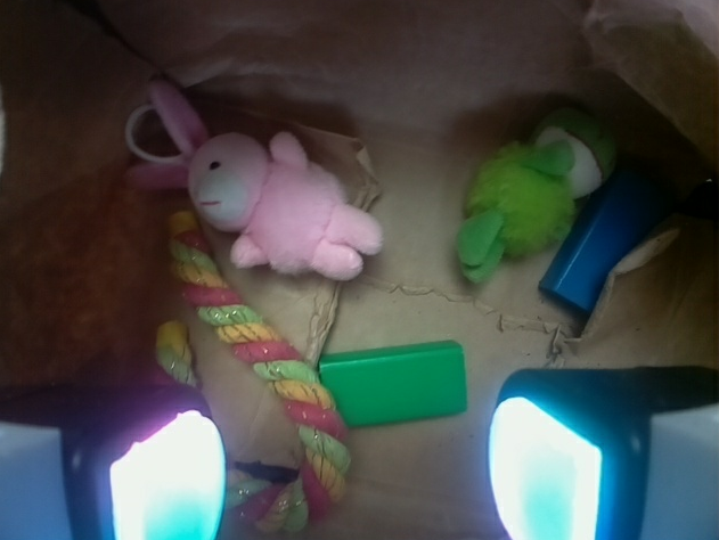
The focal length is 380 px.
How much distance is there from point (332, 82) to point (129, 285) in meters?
0.13

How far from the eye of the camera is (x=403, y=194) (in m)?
0.18

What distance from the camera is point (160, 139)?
0.496 feet

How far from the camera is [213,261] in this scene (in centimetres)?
16.3

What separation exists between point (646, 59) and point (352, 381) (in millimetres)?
153

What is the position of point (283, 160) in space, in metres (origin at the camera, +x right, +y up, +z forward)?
(-0.030, 0.043, 0.146)

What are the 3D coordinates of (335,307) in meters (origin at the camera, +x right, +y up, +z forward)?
(-0.011, -0.017, 0.173)

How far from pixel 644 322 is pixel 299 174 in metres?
0.17

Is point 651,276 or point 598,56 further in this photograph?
point 651,276

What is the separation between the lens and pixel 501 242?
154 millimetres

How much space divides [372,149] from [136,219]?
0.11m

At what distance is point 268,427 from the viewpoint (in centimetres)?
16.7

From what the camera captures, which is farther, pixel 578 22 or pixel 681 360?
pixel 681 360

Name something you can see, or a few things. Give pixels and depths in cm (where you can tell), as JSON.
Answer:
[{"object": "blue rectangular block", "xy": [597, 242], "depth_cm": 16.4}, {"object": "pink plush bunny", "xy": [278, 213], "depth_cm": 14.3}, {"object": "thick twisted cotton rope", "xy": [262, 371]}, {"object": "fluffy green plush toy", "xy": [529, 202], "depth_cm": 14.4}, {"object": "flat green rectangular block", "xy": [394, 382], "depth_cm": 16.6}, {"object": "crumpled brown paper bag", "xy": [448, 99], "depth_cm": 16.4}]

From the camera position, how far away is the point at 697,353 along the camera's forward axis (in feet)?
0.55

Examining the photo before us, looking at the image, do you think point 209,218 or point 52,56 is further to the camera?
point 209,218

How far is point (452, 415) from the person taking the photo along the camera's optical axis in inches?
6.92

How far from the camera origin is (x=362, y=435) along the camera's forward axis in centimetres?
17.3
